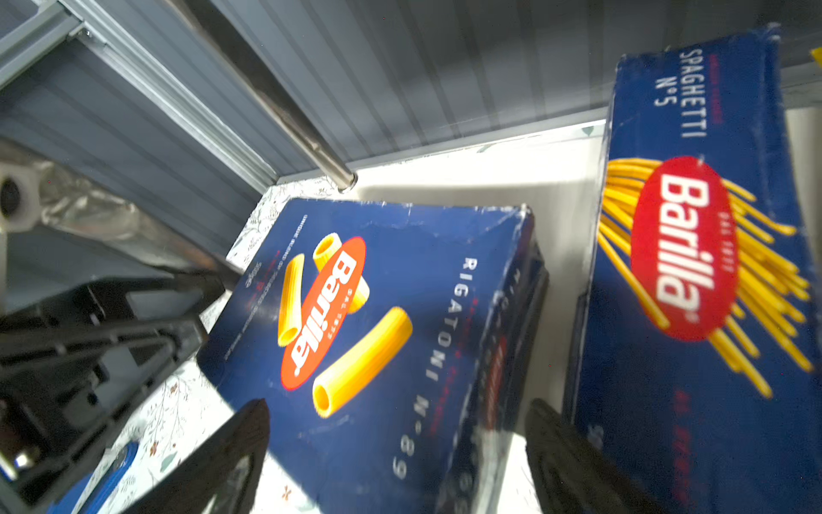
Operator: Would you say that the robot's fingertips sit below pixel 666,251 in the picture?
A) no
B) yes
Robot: B) yes
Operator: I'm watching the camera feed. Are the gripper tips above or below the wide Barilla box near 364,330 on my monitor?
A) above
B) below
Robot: B) below
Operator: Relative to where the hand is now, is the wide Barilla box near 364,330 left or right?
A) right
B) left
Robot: B) left
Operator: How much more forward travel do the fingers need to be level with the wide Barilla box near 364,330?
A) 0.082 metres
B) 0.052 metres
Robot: B) 0.052 metres
